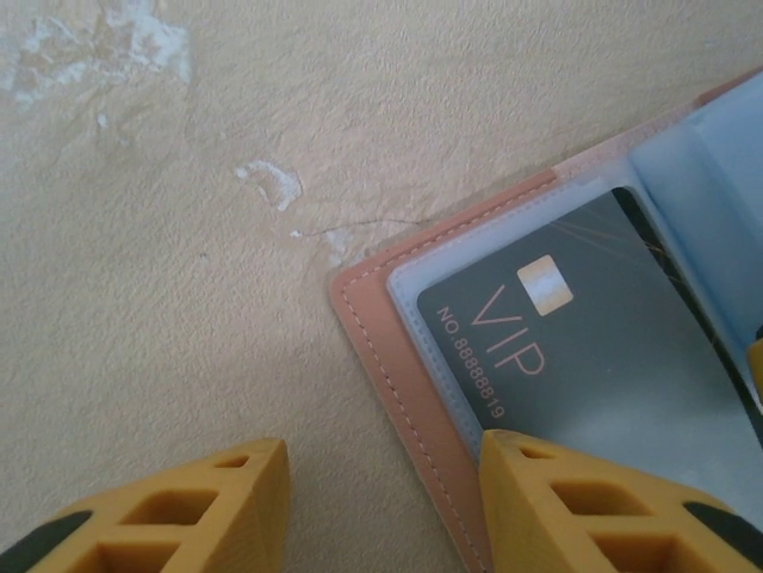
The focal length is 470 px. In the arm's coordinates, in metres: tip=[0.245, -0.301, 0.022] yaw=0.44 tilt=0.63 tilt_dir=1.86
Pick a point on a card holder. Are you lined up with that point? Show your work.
Card holder: at (405, 382)
Going straight down, the gripper lands at: (377, 448)
Error right in the picture: about 0.005 m
Error up in the picture: about 0.014 m
Picture right, in the arm's axes = (cos(yaw), sin(yaw)) = (cos(0.44), sin(0.44)) = (0.905, 0.426)
Picture up, in the arm's axes = (-sin(yaw), cos(yaw)) = (-0.426, 0.905)
Move = error right * picture right + error up * picture up = 0.005 * (0.905, 0.426) + 0.014 * (-0.426, 0.905) = (-0.001, 0.015) m
Target = tip + move = (0.245, -0.301) + (-0.001, 0.015) = (0.244, -0.286) m
Distance to move = sqrt((-0.001)^2 + 0.015^2) = 0.015 m
Lined up (within 0.02 m)? 0.015 < 0.02, so yes
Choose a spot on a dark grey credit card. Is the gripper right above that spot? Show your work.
Dark grey credit card: at (572, 358)
Going straight down, the gripper lands at: (377, 448)
Error right in the picture: about 0.040 m
Error up in the picture: about 0.019 m
Picture right, in the arm's axes = (cos(yaw), sin(yaw)) = (cos(0.44), sin(0.44)) = (0.905, 0.426)
Picture up, in the arm's axes = (-sin(yaw), cos(yaw)) = (-0.426, 0.905)
Move = error right * picture right + error up * picture up = 0.040 * (0.905, 0.426) + 0.019 * (-0.426, 0.905) = (0.028, 0.034) m
Target = tip + move = (0.245, -0.301) + (0.028, 0.034) = (0.273, -0.267) m
Distance to move = sqrt(0.028^2 + 0.034^2) = 0.044 m
Lined up (within 0.02 m)? 0.044 >= 0.02, so no
